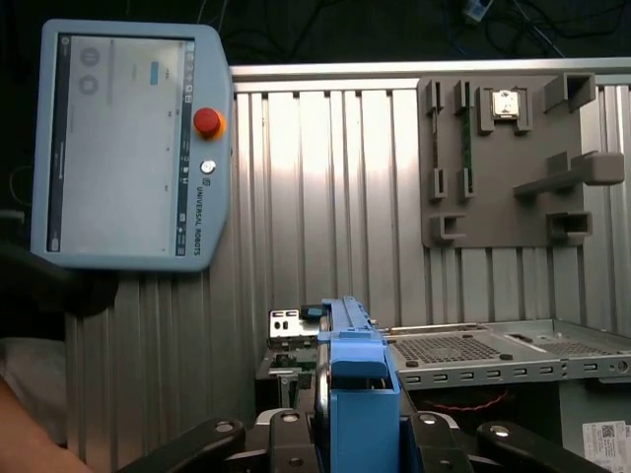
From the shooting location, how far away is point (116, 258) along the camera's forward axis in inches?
17.69

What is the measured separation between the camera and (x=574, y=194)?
48.6 centimetres

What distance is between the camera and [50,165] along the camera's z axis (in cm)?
45.3

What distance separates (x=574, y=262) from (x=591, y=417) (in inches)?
8.74

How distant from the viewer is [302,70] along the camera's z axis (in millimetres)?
492

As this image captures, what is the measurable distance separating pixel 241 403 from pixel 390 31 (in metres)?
1.255

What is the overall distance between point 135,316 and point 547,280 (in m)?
0.518

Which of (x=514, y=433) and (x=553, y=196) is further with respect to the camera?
(x=553, y=196)

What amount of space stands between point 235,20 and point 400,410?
143.4 centimetres

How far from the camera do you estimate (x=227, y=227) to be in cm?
48.4

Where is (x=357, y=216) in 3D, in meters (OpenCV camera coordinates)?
(0.053, -0.031, 0.489)

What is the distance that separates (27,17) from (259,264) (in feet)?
4.689

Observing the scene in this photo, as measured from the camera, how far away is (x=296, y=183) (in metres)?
0.491

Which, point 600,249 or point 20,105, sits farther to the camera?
point 20,105

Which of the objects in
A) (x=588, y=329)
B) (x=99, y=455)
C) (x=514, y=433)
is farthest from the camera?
(x=99, y=455)

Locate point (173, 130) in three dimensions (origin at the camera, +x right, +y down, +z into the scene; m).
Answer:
(-0.168, -0.131, 0.458)

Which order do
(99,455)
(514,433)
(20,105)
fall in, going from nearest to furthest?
(514,433) → (99,455) → (20,105)

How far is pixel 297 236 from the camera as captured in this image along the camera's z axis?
19.22 inches

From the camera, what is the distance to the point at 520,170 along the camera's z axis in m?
0.487

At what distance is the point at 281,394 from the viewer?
1.026ft

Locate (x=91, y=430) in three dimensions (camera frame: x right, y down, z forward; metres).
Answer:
(-0.277, 0.234, 0.477)

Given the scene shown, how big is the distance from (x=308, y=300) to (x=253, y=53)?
107.6 centimetres

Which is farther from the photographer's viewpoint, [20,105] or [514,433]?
[20,105]
